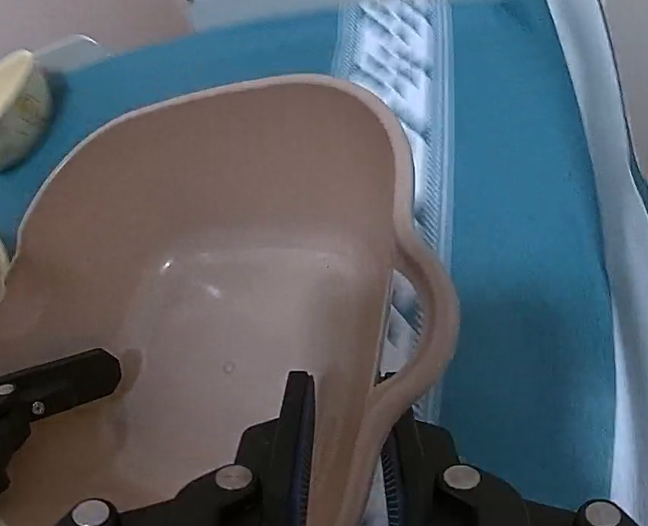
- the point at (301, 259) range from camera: 152 mm
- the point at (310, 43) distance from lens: 267 mm
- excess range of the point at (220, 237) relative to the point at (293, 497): 92 mm
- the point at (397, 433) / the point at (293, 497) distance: 25 mm
